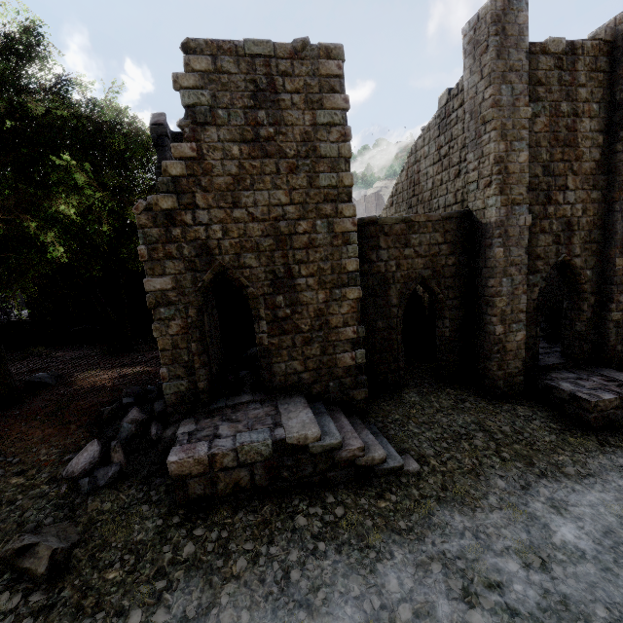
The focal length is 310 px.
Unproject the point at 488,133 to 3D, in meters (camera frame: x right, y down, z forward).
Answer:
(5.69, -5.72, 10.03)

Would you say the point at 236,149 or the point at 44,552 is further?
the point at 236,149

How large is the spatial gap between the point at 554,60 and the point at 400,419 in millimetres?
12816

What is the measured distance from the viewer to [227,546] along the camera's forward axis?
6.27m

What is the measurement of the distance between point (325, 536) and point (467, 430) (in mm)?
5650

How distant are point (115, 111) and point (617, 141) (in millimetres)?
16171

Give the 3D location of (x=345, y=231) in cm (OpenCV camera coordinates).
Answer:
(100, -239, 927)

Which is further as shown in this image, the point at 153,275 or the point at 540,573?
the point at 153,275

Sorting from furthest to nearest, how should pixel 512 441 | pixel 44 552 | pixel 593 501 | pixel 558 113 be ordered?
pixel 558 113 → pixel 512 441 → pixel 593 501 → pixel 44 552

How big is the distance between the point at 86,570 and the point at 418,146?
1772 centimetres

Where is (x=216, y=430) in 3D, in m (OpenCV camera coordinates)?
(-2.40, 3.02, 7.89)

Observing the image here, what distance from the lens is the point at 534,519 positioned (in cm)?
704

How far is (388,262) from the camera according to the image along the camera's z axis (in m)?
11.0

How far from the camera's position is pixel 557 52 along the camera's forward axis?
33.5 feet

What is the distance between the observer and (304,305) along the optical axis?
935 cm

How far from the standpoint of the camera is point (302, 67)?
27.7 ft

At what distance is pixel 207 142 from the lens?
8.19 m

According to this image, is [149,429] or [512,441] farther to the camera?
[512,441]

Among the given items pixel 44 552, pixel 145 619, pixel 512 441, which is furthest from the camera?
pixel 512 441

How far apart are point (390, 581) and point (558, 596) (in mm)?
3003

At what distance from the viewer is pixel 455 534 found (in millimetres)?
6637

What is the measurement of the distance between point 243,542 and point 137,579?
192cm

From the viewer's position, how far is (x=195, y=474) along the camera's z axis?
693cm
